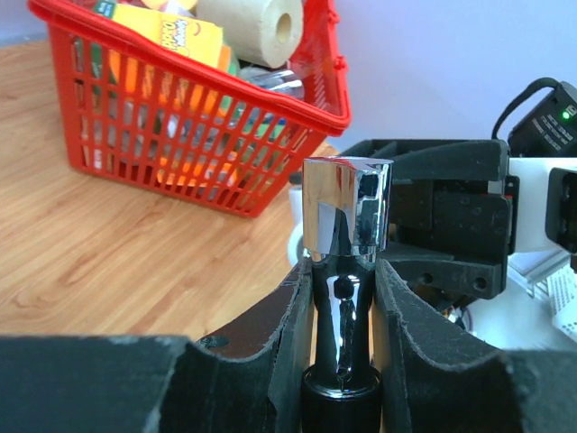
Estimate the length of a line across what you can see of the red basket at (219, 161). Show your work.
Real size ≈ 31.7 cm
Opposite edges: (60, 108), (349, 108)
Apparent size = 349 − 60 = 289 px
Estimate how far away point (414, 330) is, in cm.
8.4
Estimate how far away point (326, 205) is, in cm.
11.9
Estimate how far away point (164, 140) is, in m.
0.456
